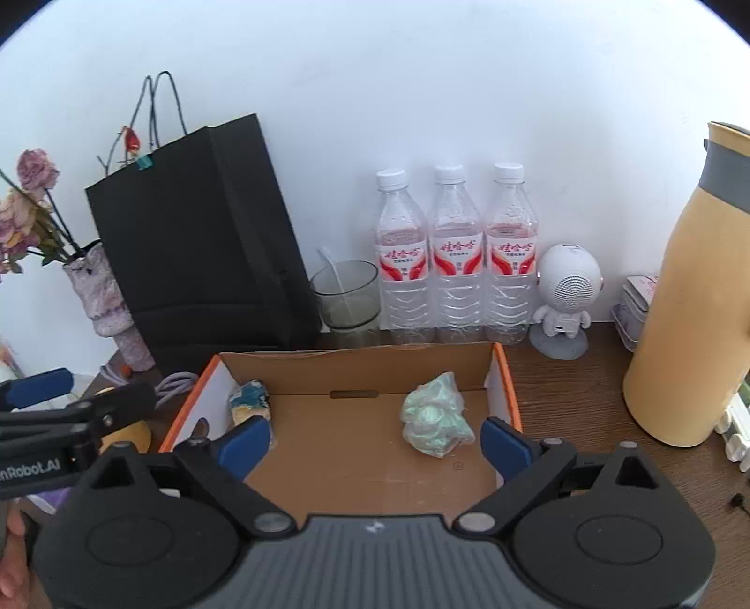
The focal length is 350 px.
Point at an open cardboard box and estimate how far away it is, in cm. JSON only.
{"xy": [356, 370], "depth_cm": 38.5}
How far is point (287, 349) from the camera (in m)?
0.414
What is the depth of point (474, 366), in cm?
36.2
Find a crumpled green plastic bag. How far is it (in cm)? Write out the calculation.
Location: (436, 419)
Edge pixels: (402, 431), (464, 407)
Size in pixels = √((464 − 402)² + (431 − 407)²) = 66 px
Physical size ≈ 6.3 cm
Depth = focal length × physical size ÷ size in pixels = 350 × 6.3 ÷ 66 = 33.4 cm
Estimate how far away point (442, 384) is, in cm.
31.4
